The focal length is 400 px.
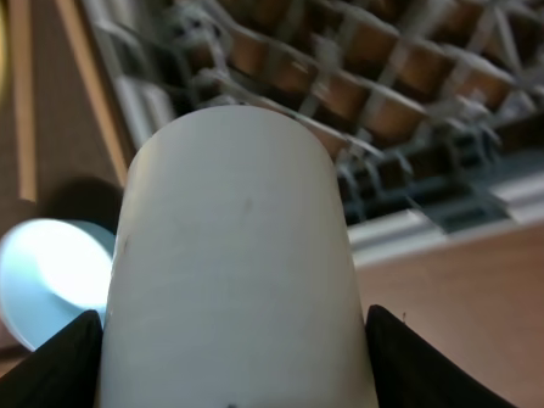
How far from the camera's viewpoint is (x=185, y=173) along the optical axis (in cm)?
9.3

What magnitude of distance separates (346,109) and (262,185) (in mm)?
209

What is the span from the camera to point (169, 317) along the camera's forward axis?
7.5 cm

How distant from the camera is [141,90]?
0.217 metres

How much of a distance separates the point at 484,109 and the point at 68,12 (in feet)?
1.042

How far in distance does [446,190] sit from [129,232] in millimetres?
237

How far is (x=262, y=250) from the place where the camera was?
0.272 feet

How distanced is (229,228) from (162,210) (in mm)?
18

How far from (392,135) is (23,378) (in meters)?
0.267

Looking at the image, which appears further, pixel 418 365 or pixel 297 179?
pixel 297 179

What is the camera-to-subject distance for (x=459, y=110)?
0.272 metres

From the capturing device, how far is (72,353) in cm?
7.3

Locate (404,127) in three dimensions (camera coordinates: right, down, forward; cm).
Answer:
(9.0, -5.3, 28.1)

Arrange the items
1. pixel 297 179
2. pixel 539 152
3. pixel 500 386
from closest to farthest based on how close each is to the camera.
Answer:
pixel 297 179
pixel 539 152
pixel 500 386

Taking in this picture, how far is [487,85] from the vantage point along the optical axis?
0.885 ft

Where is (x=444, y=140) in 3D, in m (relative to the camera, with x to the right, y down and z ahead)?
(0.113, -0.042, 0.274)

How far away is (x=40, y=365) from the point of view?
64mm

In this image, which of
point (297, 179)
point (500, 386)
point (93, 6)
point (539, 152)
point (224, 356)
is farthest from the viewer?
point (500, 386)

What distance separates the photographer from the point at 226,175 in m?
0.092

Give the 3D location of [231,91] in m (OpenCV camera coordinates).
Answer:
(-0.030, -0.082, 0.288)

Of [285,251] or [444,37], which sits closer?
[285,251]

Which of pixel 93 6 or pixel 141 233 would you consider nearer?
pixel 141 233

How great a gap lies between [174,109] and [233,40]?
0.071 metres
